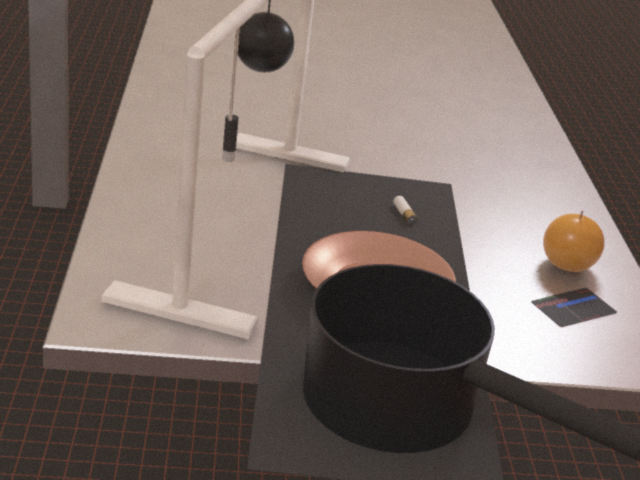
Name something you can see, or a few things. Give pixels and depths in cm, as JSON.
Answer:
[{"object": "card", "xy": [573, 307], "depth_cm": 119.0}, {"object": "ball", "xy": [265, 42], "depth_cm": 113.9}]

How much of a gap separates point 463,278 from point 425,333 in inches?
6.71

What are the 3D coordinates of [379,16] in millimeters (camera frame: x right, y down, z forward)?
(113, -425, 2001)

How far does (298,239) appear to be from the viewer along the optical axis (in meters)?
1.246

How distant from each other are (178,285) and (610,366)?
1.496ft

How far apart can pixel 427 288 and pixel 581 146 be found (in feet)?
7.529

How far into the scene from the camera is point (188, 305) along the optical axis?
108.3 cm

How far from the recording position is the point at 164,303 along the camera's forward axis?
1081 millimetres

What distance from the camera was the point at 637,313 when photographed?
3.927 ft

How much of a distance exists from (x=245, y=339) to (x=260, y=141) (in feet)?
1.450

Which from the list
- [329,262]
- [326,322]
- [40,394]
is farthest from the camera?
[40,394]

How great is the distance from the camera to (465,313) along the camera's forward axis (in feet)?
3.348

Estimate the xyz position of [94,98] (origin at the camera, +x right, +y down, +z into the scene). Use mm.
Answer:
(-659, -413, 3078)

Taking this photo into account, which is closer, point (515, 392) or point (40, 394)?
point (515, 392)

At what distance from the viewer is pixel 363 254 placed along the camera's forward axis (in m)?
1.218

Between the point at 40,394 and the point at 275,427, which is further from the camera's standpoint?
the point at 40,394

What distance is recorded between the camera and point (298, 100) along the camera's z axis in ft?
4.552

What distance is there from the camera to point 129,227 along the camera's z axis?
4.020 ft
